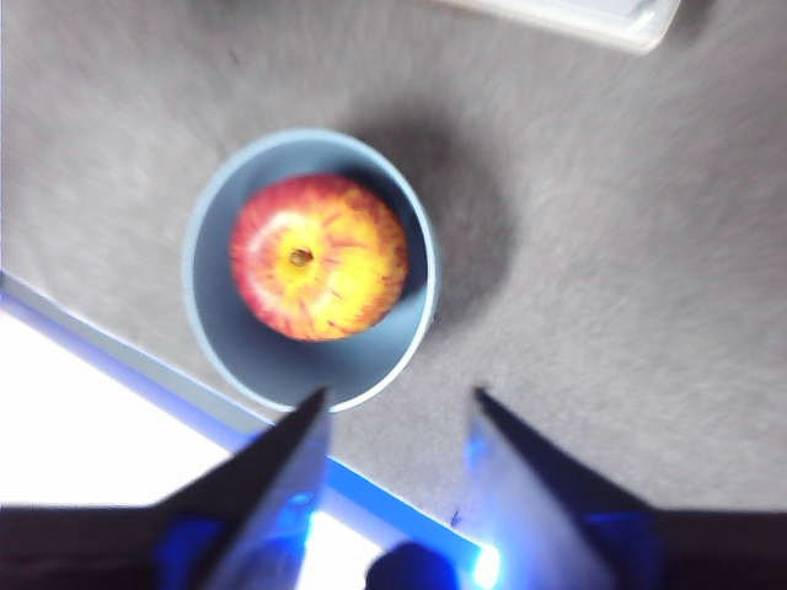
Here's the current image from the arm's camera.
How much farther forward along the gripper's pointing direction is the bowl near (284,361) than the fingertips? No need to be exact. Answer: 13 cm
How far do I shift left or right to line up with the bowl near (284,361)? No need to be exact. Answer: left by 6 cm
